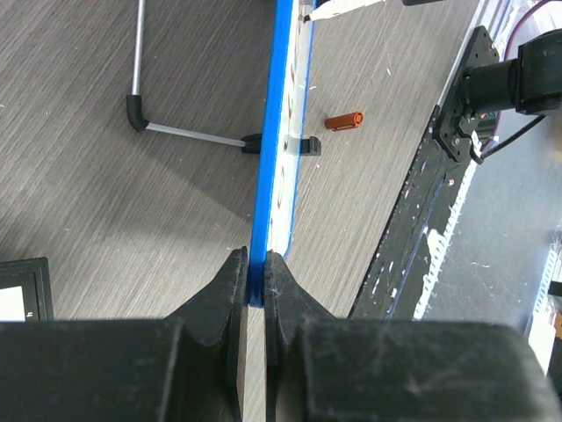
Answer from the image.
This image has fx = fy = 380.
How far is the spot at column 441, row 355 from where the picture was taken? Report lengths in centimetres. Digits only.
3.3
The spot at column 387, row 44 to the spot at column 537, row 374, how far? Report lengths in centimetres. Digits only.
47.1
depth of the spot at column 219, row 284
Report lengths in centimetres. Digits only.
10.4
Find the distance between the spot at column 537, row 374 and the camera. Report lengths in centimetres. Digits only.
3.5
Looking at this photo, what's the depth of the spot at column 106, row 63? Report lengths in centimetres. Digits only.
25.8
